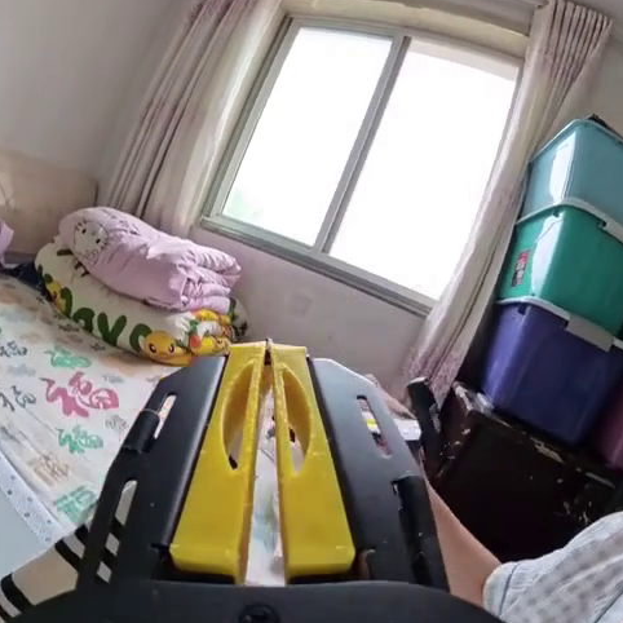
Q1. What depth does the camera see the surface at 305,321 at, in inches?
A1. Its depth is about 67.4 in.

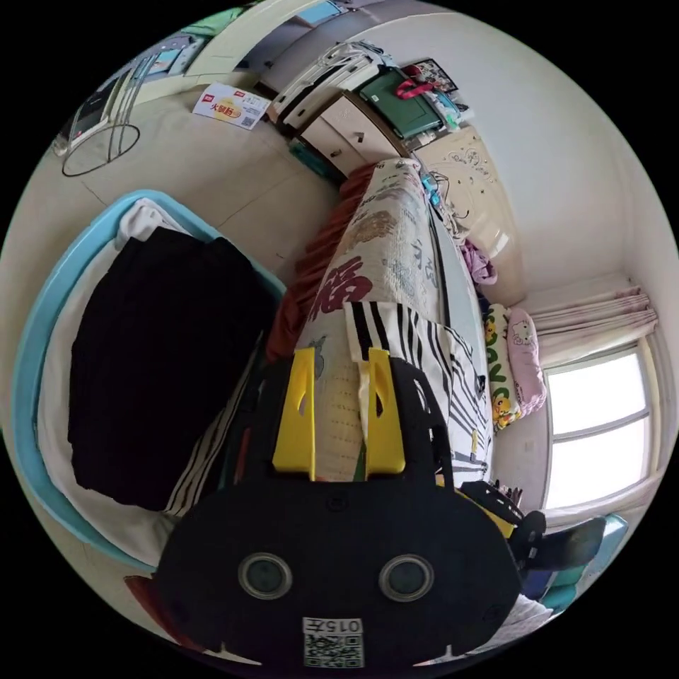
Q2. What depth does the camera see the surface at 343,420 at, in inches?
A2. Its depth is about 5.9 in.

